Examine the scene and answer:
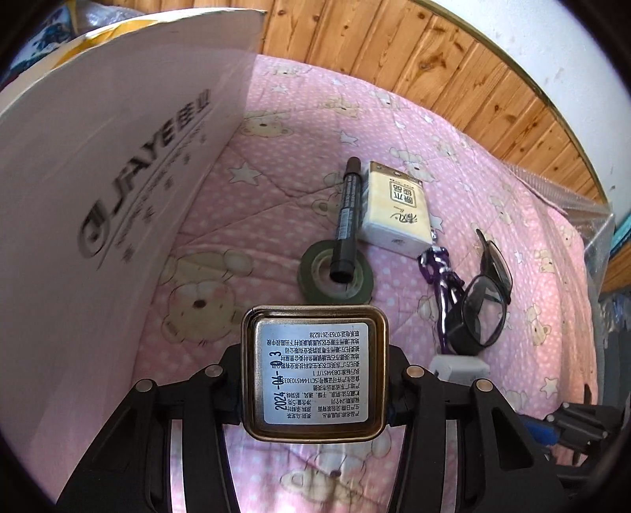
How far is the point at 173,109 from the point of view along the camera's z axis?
0.078 metres

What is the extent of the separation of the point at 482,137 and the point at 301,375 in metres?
0.604

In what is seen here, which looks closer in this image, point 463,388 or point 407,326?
point 463,388

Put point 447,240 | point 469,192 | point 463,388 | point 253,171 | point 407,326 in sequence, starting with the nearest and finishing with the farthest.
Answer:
1. point 463,388
2. point 407,326
3. point 253,171
4. point 447,240
5. point 469,192

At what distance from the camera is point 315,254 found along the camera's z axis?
0.499ft

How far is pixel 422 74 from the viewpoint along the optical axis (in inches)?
13.07

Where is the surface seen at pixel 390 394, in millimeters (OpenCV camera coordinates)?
(27, 46, 73)

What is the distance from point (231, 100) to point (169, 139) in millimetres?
91

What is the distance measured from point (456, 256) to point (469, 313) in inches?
2.71

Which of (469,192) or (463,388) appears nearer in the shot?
(463,388)

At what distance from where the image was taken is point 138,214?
3.25 inches

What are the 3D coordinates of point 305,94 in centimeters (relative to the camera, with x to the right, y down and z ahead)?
(-0.9, -23.0, 27.8)

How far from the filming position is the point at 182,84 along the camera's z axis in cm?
7.4

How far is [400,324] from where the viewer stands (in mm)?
154

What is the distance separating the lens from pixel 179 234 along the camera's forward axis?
141mm

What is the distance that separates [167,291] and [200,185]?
8.0cm

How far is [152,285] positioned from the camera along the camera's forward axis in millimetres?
114

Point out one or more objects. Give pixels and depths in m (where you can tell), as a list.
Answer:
- small gold tin [314,373]: 0.071 m
- white cardboard box [103,190]
- wooden wall panel [417,53]
- purple keychain [438,272]: 0.173 m
- black marker [347,217]: 0.159 m
- tissue pack [398,209]: 0.170 m
